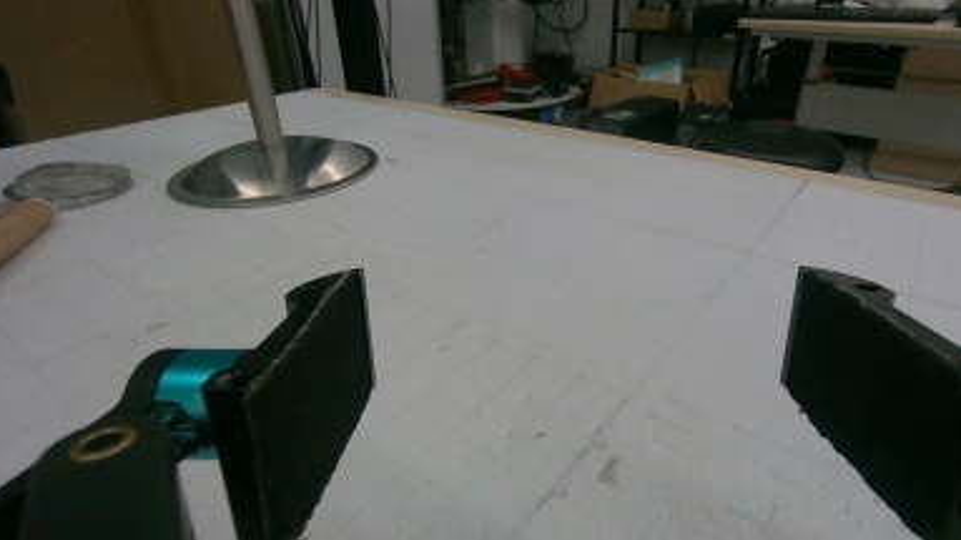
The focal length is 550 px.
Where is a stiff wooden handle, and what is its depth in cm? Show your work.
Pixel: (23, 219)
Edges: (0, 211), (27, 244)
Span in pixels = √((27 − 0)² + (244 − 211)²) = 43 px
Actual span ≈ 2.2 cm
Depth = focal length × actual span / span in pixels = 550 × 2.2 / 43 = 28.1 cm
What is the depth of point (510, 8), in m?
3.164
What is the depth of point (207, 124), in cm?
54.9
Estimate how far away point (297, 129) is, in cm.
52.4
